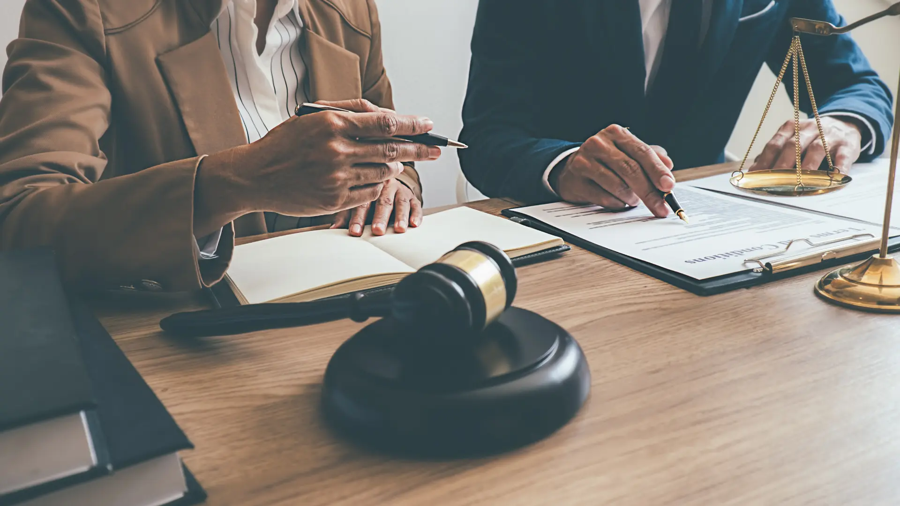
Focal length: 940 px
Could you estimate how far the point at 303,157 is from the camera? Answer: 25.4 inches or so.
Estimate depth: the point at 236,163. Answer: That's 25.8 inches.
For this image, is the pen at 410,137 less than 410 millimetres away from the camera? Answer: No.
